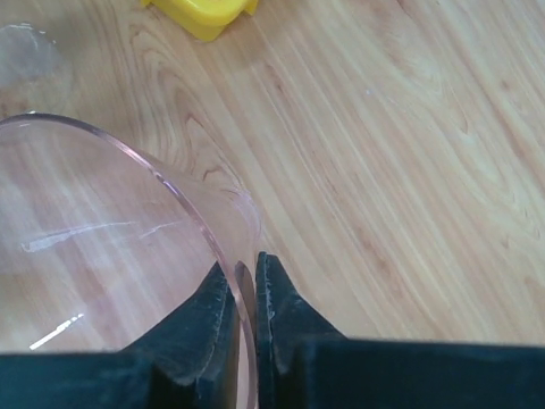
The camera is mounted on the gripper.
Q1. How far off is point column 323, row 282 from whoever took this picture? Reply in plain English.
A1. Measured from the camera, point column 323, row 282 is 328 millimetres away.

Q2. Say the depth of the dripper near column 77, row 234. Reply in plain English.
A2. The estimated depth of the dripper near column 77, row 234 from the camera is 168 millimetres.

Q3. Please tell me the depth of point column 27, row 285 as seen from the camera. Reply in plain English.
A3. Point column 27, row 285 is at a depth of 166 millimetres.

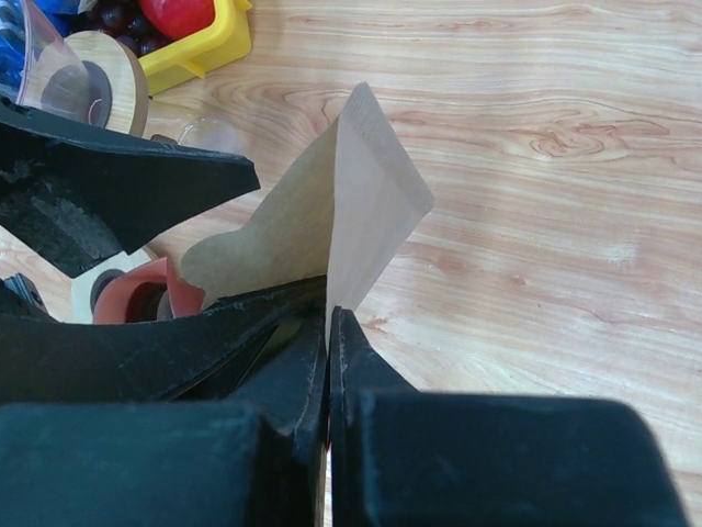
Q4. How far off is point column 618, row 342 from whoever took this picture? Reply in plain English.
A4. Measured from the camera, point column 618, row 342 is 319 millimetres away.

Q5. Say the depth of point column 76, row 188. Reply in plain English.
A5. The estimated depth of point column 76, row 188 from the camera is 132 millimetres.

Q6. Please tell me the depth of point column 698, row 382 as seen from the camera. Reply in plain English.
A6. Point column 698, row 382 is at a depth of 303 millimetres.

